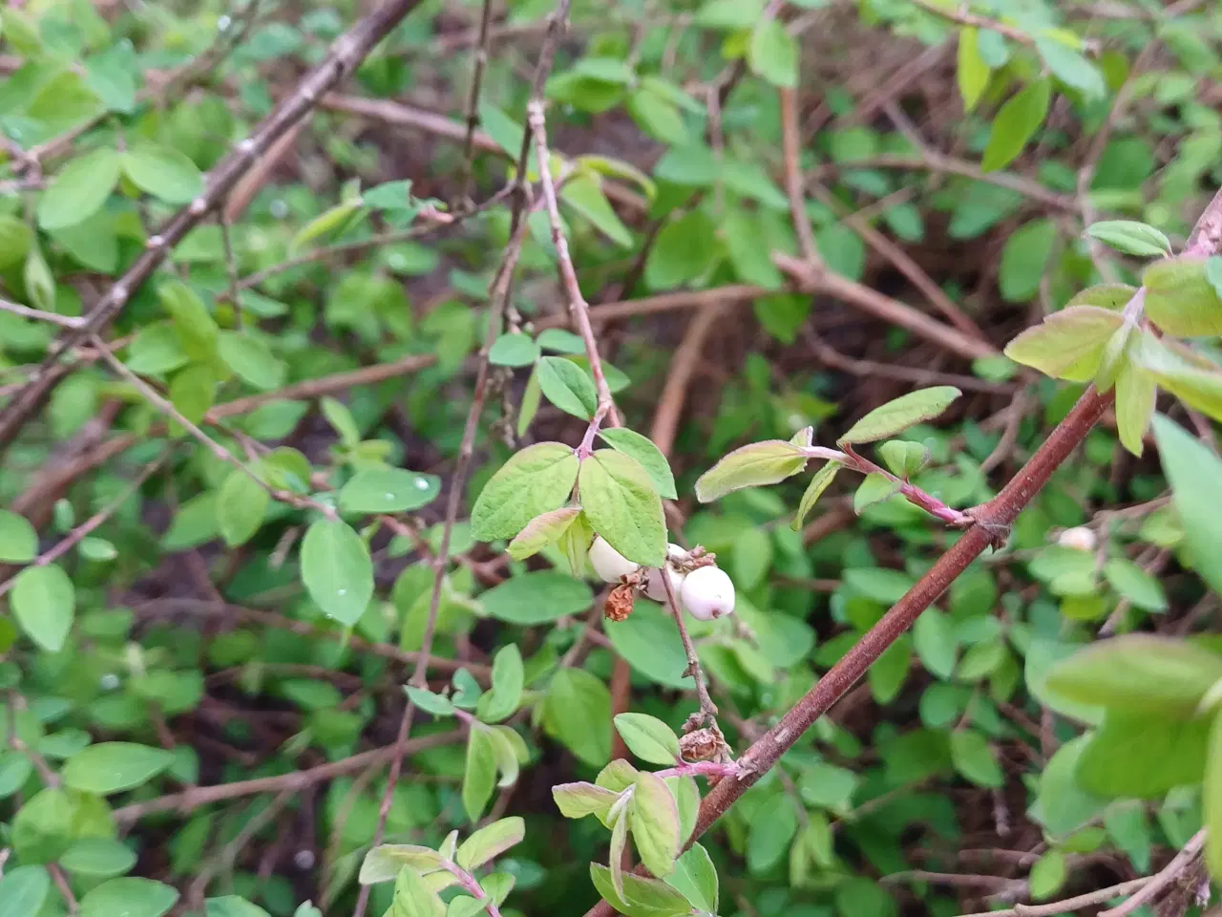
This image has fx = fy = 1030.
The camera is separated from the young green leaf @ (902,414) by 15.6cm.
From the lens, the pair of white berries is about 16.7cm away.
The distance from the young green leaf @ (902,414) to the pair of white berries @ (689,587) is 4.3cm.
